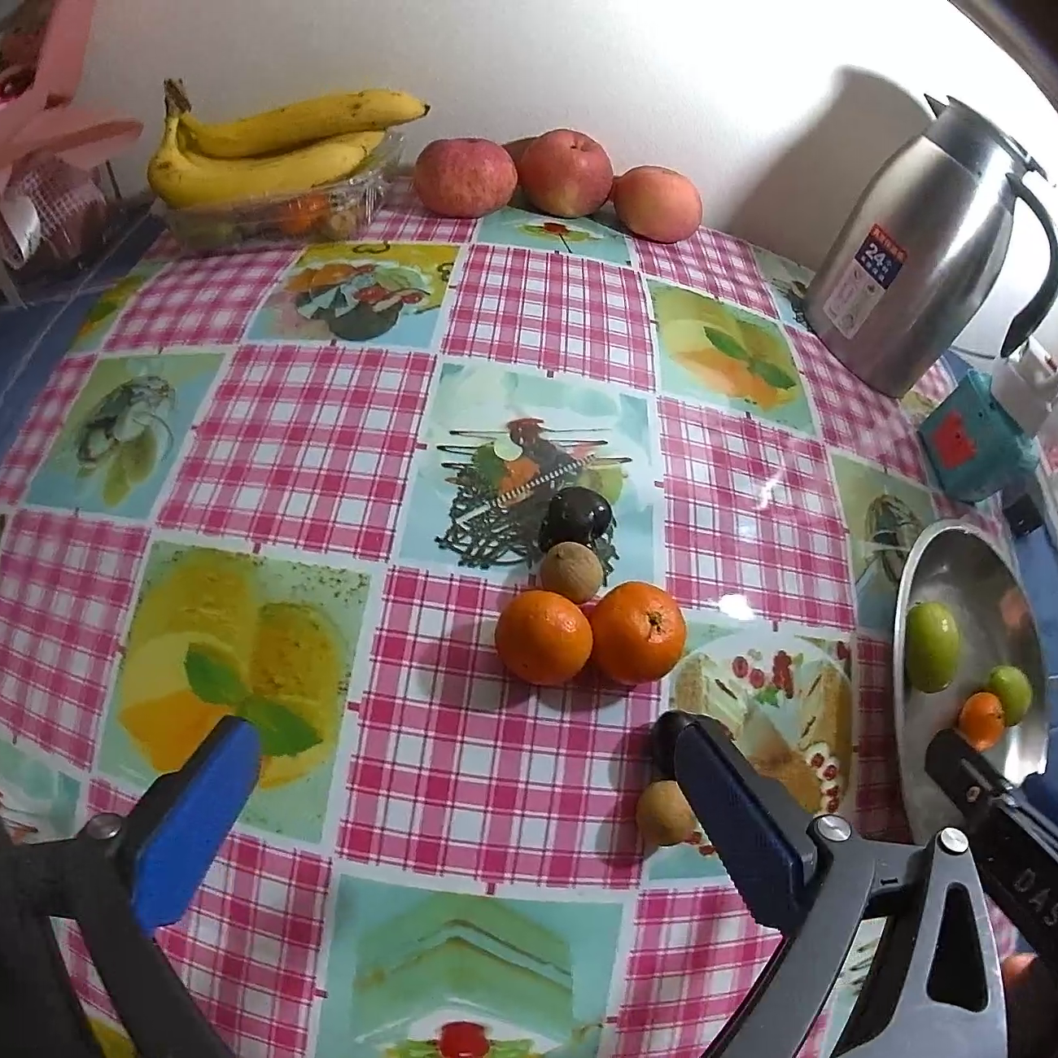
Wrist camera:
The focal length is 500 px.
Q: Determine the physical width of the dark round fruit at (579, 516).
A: 30 mm.
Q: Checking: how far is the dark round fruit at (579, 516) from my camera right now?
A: 203 mm.
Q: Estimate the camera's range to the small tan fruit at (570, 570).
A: 192 mm.
